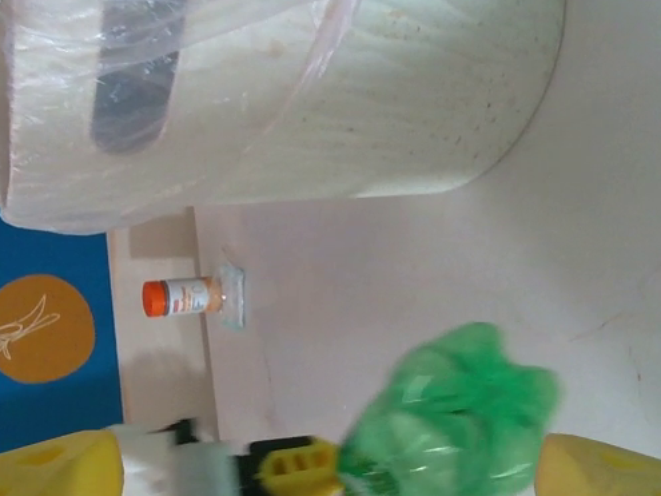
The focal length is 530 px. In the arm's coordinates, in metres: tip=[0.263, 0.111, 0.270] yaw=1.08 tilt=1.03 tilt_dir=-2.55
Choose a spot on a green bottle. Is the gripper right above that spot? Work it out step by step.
Green bottle: pixel (458, 429)
Where the gripper would land: right of the picture
Error right in the picture: about -0.042 m
Error up in the picture: about -0.025 m
Picture right, in the arm's axes = (cos(yaw), sin(yaw)) = (cos(1.08), sin(1.08)) = (0.471, 0.882)
Picture up, in the arm's axes = (-sin(yaw), cos(yaw)) = (-0.882, 0.471)
Move = error right * picture right + error up * picture up = -0.042 * (0.471, 0.882) + (-0.025) * (-0.882, 0.471) = (0.002, -0.049) m
New position = tip + move = (0.263, 0.111) + (0.002, -0.049) = (0.265, 0.062) m
Length of the move = sqrt(0.002^2 + (-0.049)^2) = 0.049 m
Lined up (within 0.02 m)? 0.049 >= 0.02, so no
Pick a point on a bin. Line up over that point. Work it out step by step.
Bin: pixel (338, 95)
Where the gripper would land: right of the picture
Error right in the picture: about -0.124 m
Error up in the picture: about 0.105 m
Picture right, in the arm's axes = (cos(yaw), sin(yaw)) = (cos(1.08), sin(1.08)) = (0.471, 0.882)
Picture up, in the arm's axes = (-sin(yaw), cos(yaw)) = (-0.882, 0.471)
Move = error right * picture right + error up * picture up = -0.124 * (0.471, 0.882) + 0.105 * (-0.882, 0.471) = (-0.151, -0.060) m
New position = tip + move = (0.263, 0.111) + (-0.151, -0.060) = (0.112, 0.051) m
Length of the move = sqrt((-0.151)^2 + (-0.060)^2) = 0.162 m
Lined up before moving (within 0.02 m)? 0.162 >= 0.02, so no
